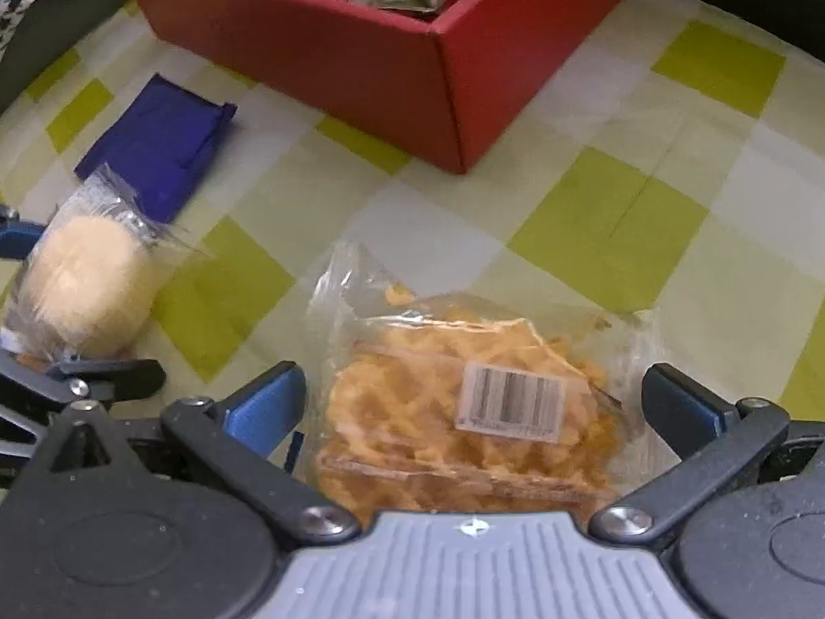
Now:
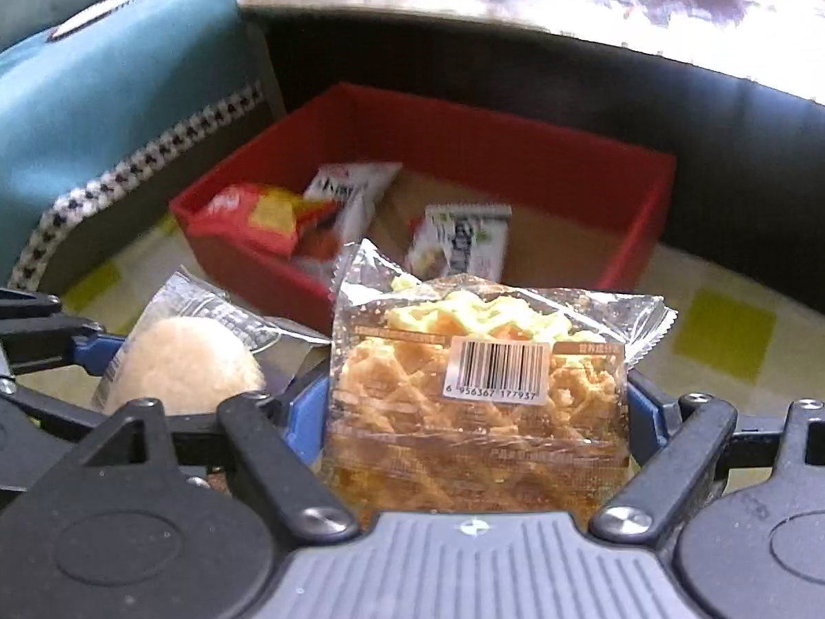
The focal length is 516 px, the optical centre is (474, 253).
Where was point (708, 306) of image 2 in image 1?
[698, 36]
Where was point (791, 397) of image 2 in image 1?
[801, 143]
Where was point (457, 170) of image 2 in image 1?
out of view
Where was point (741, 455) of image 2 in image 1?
on the gripper
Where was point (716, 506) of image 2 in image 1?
on the gripper
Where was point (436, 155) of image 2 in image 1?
out of view
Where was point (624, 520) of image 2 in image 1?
on the gripper
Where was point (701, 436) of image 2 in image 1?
on the gripper
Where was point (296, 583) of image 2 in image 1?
on the gripper
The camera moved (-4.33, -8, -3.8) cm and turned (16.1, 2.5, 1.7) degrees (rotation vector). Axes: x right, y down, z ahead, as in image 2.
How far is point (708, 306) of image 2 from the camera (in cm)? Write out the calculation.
In image 1: (698, 36)
Lens distortion: too large to triangulate
Depth by eye ≈ 30.0 cm
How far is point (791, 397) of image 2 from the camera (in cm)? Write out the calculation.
In image 1: (801, 143)
Lens distortion: too large to triangulate
Depth by eye ≈ 24.8 cm
